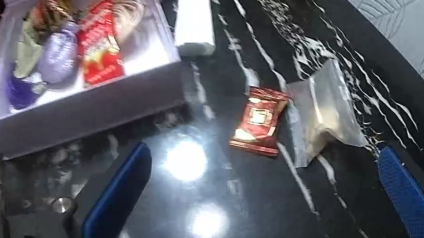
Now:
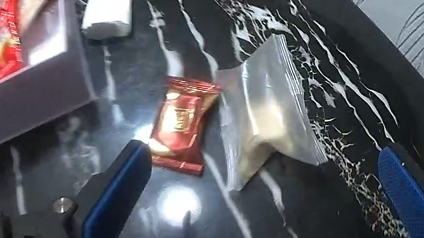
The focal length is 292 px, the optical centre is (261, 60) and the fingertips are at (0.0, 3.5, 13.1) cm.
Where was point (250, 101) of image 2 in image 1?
[317, 102]
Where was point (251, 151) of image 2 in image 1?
[315, 138]
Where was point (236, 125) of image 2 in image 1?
[302, 122]
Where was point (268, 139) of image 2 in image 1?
[330, 129]
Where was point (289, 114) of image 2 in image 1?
[344, 113]
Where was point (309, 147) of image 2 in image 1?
[358, 137]
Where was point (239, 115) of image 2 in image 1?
[306, 115]
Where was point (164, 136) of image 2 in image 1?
[249, 128]
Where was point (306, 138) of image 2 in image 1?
[355, 130]
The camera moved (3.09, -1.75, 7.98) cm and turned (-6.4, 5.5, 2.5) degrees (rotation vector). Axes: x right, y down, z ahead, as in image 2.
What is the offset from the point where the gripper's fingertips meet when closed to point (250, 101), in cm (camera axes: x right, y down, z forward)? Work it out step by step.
In image 1: (317, 102)
Lens distortion: small
Without the rotation = (317, 102) rotated by (6.4, -5.5, -2.5) degrees = (289, 67)
Disparity in x = 289 - 250 = 39 px
Pixels from centre = 289 - 261 = 28 px
Depth = (focal length * move right - pixels from centre * move ahead) / disparity = (292 * 3.09 - 28 * 7.98) / 39 = (902.28 - 223.44) / 39 = 678.84 / 39 = 17.4 cm
Right of the camera = (x - centre x) * depth / focal length = (250 - 261) * 17.4 / 292 = -0.7 cm
Down from the camera = (y - centre y) * depth / focal length = (101 - 60) * 17.4 / 292 = 2.4 cm
From the fingertips = (right, down, depth) - fingertips = (-0.7, 2.4, 17.4) - (0.0, 3.5, 13.1) = (-0.7, -1.1, 4.3) cm
Between the fingers? no
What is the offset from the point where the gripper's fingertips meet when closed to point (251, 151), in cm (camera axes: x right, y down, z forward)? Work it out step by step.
In image 1: (315, 138)
Lens distortion: small
Without the rotation = (315, 138) rotated by (6.4, -5.5, -2.5) degrees = (288, 101)
Disparity in y = 101 - 151 = -50 px
Pixels from centre = 101 - 60 = 41 px
Depth = (focal length * move down - pixels from centre * move ahead) / disparity = (292 * (-1.75) - 41 * 7.98) / (-50) = (-511 - 327.18) / (-50) = -838.18 / (-50) = 16.8 cm
Right of the camera ~ -0.6 cm
Down from the camera ~ 5.4 cm
From the fingertips = (right, down, depth) - fingertips = (-0.6, 5.4, 16.8) - (0.0, 3.5, 13.1) = (-0.6, 1.9, 3.7) cm
Between the fingers? no
